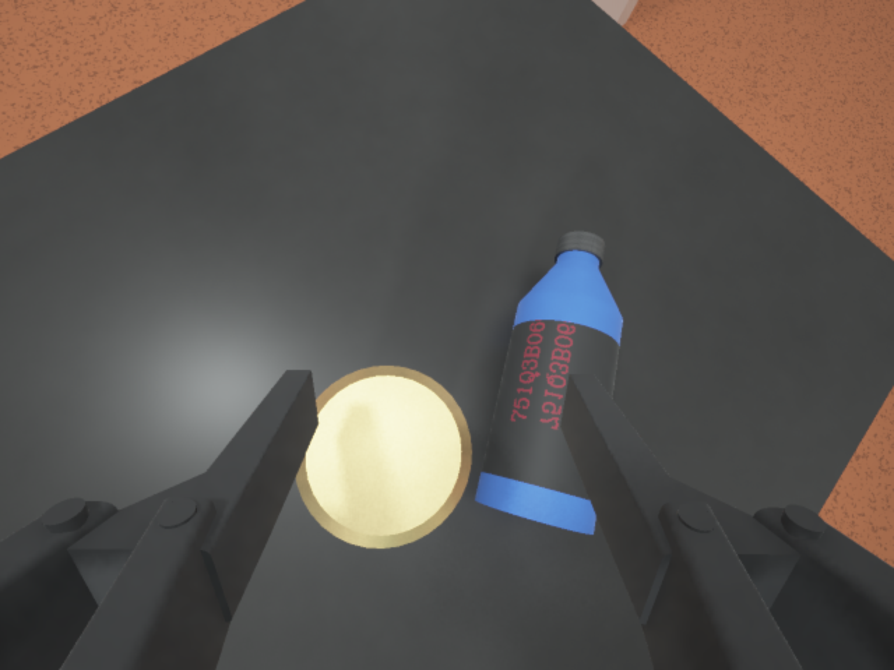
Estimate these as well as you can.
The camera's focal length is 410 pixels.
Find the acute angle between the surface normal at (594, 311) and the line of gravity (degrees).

5 degrees

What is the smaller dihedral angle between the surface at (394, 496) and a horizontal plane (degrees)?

0 degrees

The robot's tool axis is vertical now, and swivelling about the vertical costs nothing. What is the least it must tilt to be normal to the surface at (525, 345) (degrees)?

59 degrees

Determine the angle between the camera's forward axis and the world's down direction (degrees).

18 degrees

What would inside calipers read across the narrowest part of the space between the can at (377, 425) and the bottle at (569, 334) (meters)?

0.026 m

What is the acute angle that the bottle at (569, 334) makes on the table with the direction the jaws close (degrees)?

76 degrees

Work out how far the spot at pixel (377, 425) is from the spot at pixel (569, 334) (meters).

0.131 m

